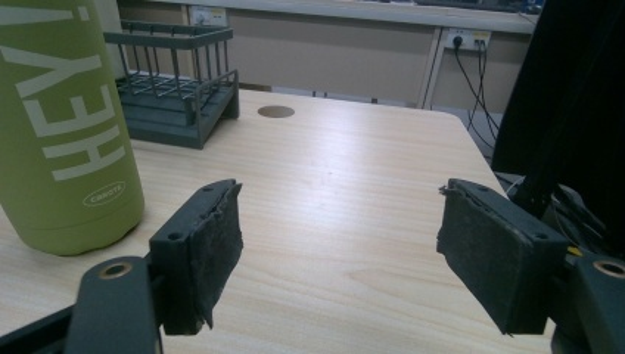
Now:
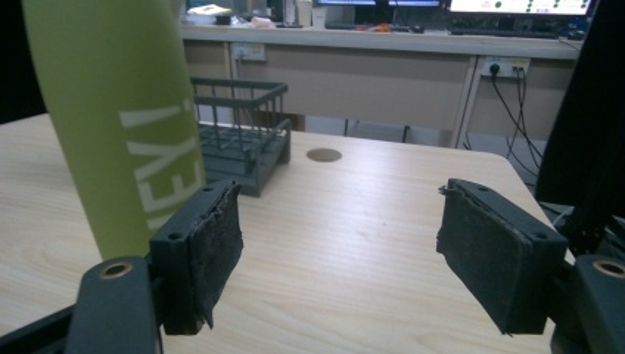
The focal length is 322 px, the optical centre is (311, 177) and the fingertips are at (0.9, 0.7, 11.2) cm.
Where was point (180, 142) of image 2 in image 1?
[80, 57]
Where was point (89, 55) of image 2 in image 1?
out of view
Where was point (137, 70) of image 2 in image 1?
out of view
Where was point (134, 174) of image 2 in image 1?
[17, 90]
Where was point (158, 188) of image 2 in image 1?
[53, 109]
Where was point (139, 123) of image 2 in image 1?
[13, 22]
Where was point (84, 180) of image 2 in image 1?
out of view
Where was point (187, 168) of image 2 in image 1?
[92, 91]
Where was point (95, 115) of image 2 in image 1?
out of view
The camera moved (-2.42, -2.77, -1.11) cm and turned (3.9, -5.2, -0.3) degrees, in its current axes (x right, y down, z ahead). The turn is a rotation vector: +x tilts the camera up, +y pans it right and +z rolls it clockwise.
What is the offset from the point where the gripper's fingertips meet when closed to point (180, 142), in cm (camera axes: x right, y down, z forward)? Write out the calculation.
In image 1: (80, 57)
Lens distortion: small
Corrected for the turn = (80, 57) rotated by (-3.9, 5.2, 0.3) degrees = (127, 86)
Disparity in y = 86 - 142 = -56 px
Pixels from centre = 86 - 177 = -91 px
Depth = (focal length * move down - pixels from centre * move ahead) / disparity = (322 * (-2.77) - (-91) * (-1.11)) / (-56) = (-891.94 - 101.01) / (-56) = -992.95 / (-56) = 17.7 cm
Right of the camera = (x - centre x) * depth / focal length = (180 - 311) * 17.7 / 322 = -7.2 cm
Down from the camera = (y - centre y) * depth / focal length = (142 - 177) * 17.7 / 322 = -1.9 cm
Offset = (right, down, depth) - fingertips = (-7.2, -1.9, 17.7) - (0.9, 0.7, 11.2) = (-8.1, -2.6, 6.5) cm
Between the fingers? no
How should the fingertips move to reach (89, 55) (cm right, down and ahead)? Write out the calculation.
In image 1: out of view, so can't triangulate
Depth ~ 14.0 cm
Right of the camera ~ -9.8 cm
Down from the camera ~ -5.4 cm
Offset = (right, down, depth) - fingertips = (-9.8, -5.4, 14.0) - (0.9, 0.7, 11.2) = (-10.7, -6.1, 2.8) cm
Between the fingers? no
